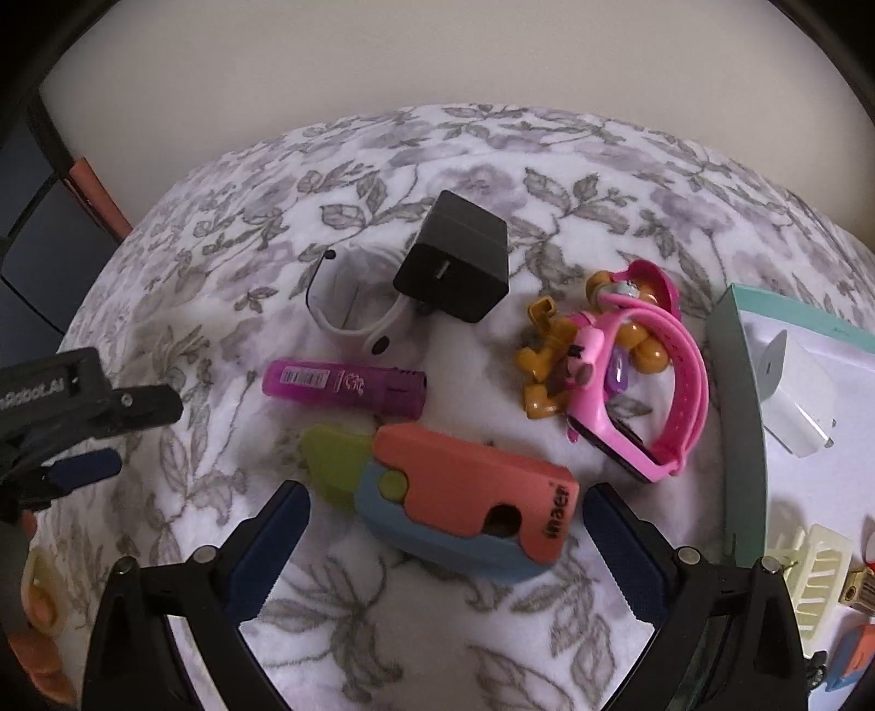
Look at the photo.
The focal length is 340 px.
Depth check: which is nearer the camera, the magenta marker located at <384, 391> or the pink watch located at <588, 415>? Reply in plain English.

In the comparison between the magenta marker located at <384, 391> and the pink watch located at <588, 415>, the closer to the camera is the pink watch.

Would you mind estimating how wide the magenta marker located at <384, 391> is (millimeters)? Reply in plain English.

The span of the magenta marker located at <384, 391> from edge to edge is 17 millimeters.

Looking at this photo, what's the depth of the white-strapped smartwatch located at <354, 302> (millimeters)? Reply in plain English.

The camera is separated from the white-strapped smartwatch located at <354, 302> by 168 millimeters.

